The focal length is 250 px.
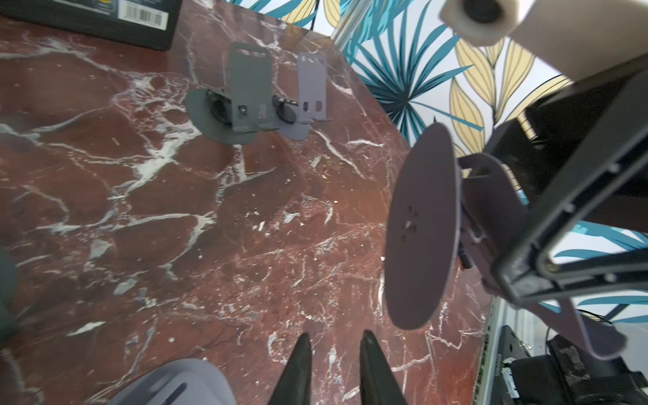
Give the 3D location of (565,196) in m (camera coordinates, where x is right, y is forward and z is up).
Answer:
(0.078, 0.078, 0.002)

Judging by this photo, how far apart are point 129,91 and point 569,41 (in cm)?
34.5

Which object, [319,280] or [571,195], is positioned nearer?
[571,195]

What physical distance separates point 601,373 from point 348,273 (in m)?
0.298

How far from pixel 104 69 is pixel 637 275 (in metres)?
0.396

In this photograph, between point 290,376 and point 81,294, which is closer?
point 290,376

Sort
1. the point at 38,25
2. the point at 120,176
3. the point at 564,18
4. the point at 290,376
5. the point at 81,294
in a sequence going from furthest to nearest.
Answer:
the point at 38,25
the point at 120,176
the point at 81,294
the point at 564,18
the point at 290,376

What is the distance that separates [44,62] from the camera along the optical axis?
0.760ft

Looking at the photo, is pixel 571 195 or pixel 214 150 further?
pixel 214 150

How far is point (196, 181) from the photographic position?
25.8 centimetres

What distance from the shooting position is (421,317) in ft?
0.298

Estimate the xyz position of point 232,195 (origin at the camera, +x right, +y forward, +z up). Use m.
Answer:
(-0.096, 0.273, 0.007)

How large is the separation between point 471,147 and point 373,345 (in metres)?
0.641

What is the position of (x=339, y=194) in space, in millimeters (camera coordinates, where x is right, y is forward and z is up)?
(24, 379, 12)

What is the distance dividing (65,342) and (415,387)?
12.06 inches

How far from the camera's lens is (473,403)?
32.2 centimetres

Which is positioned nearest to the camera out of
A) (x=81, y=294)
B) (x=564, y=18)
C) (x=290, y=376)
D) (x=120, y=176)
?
(x=290, y=376)

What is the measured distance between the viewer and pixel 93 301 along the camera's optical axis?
0.571 ft

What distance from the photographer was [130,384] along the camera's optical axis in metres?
0.164

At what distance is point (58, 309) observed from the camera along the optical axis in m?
0.164

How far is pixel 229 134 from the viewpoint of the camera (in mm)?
312

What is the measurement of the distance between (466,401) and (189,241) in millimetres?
370

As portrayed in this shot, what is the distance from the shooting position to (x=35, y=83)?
21.9cm
